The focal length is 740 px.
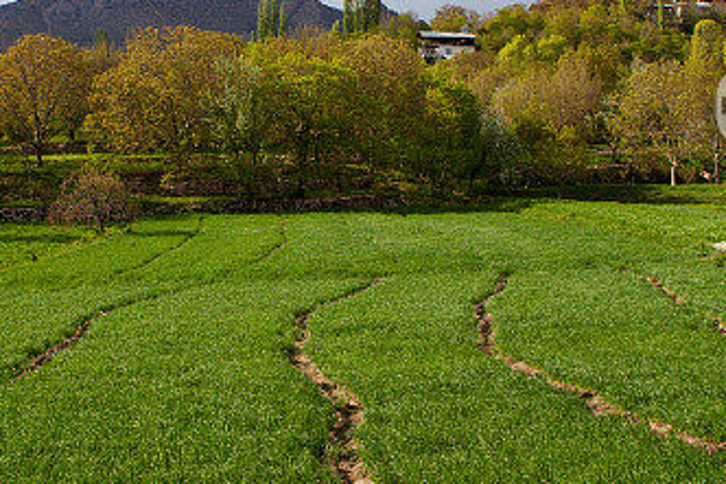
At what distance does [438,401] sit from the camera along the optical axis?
1687 centimetres

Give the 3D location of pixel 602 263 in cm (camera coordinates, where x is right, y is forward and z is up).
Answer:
(1163, 3799, -77)

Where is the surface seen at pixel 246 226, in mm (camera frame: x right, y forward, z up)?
(-8906, 55877, 1427)

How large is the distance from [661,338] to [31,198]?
59304 millimetres

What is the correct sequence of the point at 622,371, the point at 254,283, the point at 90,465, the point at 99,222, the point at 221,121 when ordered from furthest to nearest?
the point at 221,121 → the point at 99,222 → the point at 254,283 → the point at 622,371 → the point at 90,465

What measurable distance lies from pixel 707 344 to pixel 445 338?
7016 millimetres

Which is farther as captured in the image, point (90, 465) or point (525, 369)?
point (525, 369)

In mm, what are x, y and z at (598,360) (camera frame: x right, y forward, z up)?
(5906, 20143, -2810)

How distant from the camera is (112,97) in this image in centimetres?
7285

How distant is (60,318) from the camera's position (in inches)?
1028

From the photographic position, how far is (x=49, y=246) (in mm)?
46847

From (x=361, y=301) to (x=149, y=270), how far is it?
13.4m

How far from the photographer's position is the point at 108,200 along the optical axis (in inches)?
2112

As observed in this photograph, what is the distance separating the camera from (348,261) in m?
38.7

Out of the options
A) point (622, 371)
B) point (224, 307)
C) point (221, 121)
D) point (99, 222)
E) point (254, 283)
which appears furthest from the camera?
point (221, 121)

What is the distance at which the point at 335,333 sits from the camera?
2373cm

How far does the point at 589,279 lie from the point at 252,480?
889 inches

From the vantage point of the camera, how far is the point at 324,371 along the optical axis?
20.0 metres

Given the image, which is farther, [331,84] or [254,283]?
[331,84]

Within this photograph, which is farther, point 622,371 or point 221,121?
point 221,121

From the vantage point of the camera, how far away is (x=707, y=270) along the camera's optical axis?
3472 cm

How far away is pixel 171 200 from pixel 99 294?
39397 millimetres

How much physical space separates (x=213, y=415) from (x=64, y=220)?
45013 millimetres
